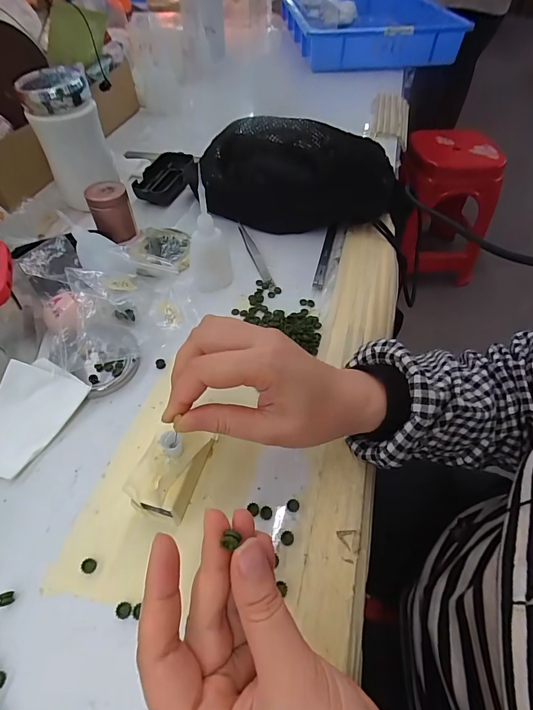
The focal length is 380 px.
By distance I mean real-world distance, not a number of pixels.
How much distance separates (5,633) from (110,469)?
0.11 metres

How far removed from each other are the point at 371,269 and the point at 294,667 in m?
0.38

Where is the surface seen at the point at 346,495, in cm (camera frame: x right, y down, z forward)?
(5.9, 10.4, 28.0)

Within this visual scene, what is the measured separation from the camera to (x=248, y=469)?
0.30 m

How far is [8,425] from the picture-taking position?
0.30 metres

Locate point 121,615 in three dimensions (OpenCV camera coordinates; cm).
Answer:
(-8.9, 15.9, 23.1)

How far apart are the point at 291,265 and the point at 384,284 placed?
0.11 metres

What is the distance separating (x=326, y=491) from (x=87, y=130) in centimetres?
49.3

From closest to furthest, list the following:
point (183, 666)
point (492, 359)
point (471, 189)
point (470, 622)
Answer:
1. point (183, 666)
2. point (470, 622)
3. point (492, 359)
4. point (471, 189)

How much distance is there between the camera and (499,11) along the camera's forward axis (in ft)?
4.50

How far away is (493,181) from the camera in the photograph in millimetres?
1315

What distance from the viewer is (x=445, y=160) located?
52.23 inches

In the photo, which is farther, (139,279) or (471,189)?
(471,189)

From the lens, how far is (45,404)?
0.31 meters

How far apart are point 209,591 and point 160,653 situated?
27 mm

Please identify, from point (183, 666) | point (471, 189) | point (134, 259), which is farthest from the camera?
point (471, 189)

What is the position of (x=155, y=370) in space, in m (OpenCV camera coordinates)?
(-0.102, 0.014, 0.347)

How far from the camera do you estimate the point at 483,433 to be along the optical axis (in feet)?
0.96

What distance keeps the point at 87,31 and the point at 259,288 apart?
0.47 m

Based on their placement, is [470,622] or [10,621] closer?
[10,621]

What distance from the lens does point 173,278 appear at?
0.42 meters

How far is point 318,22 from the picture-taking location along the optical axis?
0.96m

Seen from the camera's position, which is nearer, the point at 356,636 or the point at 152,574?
the point at 152,574
